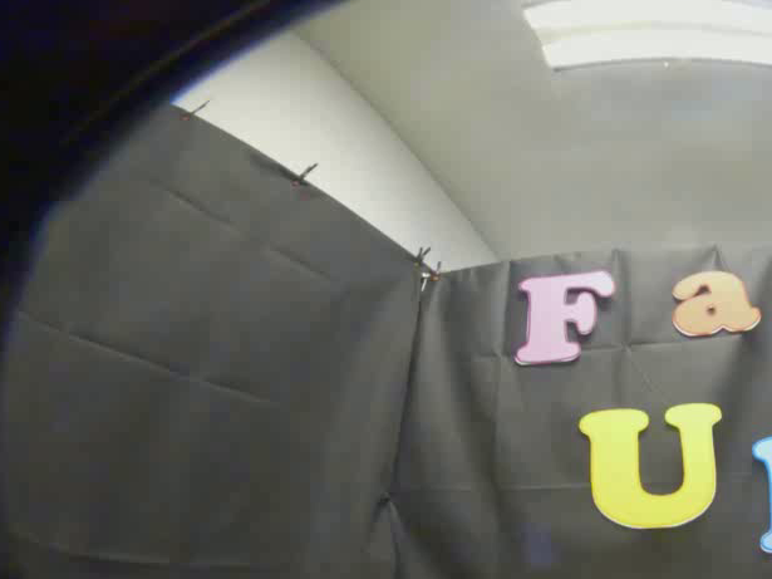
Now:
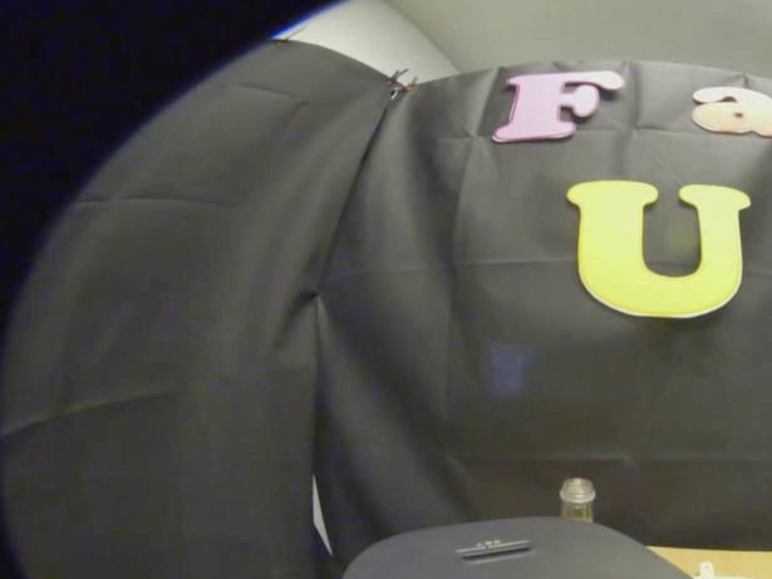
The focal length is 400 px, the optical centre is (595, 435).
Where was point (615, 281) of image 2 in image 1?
[620, 503]
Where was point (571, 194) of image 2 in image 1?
[582, 424]
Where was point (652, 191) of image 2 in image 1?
[643, 417]
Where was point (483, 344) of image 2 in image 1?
[525, 547]
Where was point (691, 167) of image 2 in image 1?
[673, 383]
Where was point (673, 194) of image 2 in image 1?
[660, 417]
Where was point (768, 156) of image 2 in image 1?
[738, 352]
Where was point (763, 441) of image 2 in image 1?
out of view
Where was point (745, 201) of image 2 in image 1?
[717, 415]
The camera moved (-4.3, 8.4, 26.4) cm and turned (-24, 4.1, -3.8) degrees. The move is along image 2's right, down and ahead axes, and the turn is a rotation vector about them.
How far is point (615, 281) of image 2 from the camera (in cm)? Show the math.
Same point in image 1: (620, 503)
Lens distortion: too large to triangulate
Depth by eye ≈ 67.2 cm
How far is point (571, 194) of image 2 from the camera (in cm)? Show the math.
Same point in image 1: (582, 424)
Lens distortion: too large to triangulate
Depth by eye ≈ 64.7 cm
